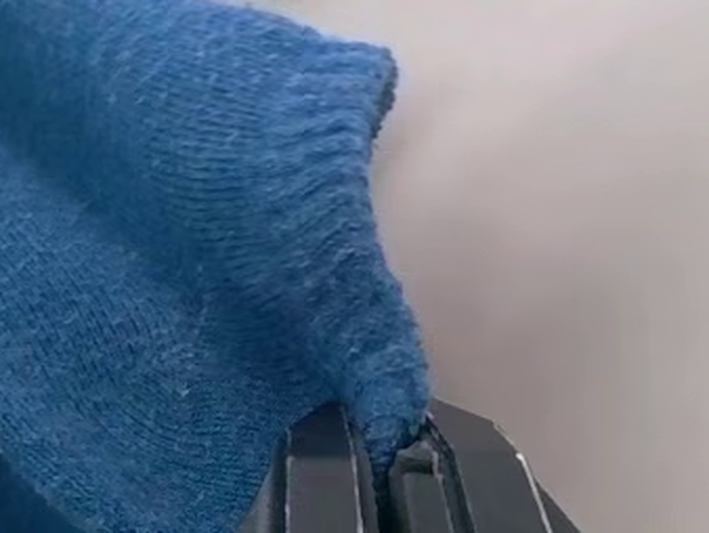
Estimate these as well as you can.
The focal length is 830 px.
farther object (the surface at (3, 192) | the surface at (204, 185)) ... the surface at (3, 192)
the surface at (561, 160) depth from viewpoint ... 157 mm
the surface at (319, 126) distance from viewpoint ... 99 mm
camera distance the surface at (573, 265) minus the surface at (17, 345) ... 32 mm
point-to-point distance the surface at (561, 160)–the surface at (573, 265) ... 23 mm
